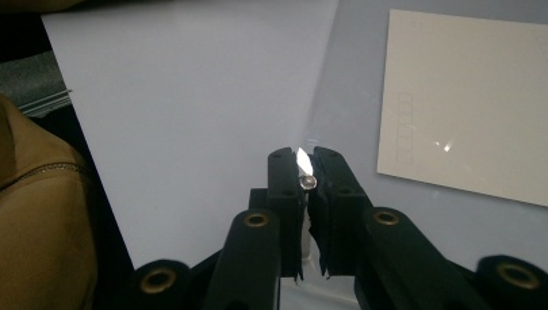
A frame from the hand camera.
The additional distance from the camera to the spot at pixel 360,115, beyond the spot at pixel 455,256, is 5.4cm.
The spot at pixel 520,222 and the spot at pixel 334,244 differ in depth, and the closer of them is the spot at pixel 334,244.
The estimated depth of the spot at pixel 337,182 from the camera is 8.3cm.
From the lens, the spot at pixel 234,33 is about 25.4cm away.
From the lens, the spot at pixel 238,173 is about 16.9cm away.
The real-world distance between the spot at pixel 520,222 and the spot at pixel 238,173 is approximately 14.8cm.
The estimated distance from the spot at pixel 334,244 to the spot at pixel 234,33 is 22.4cm.
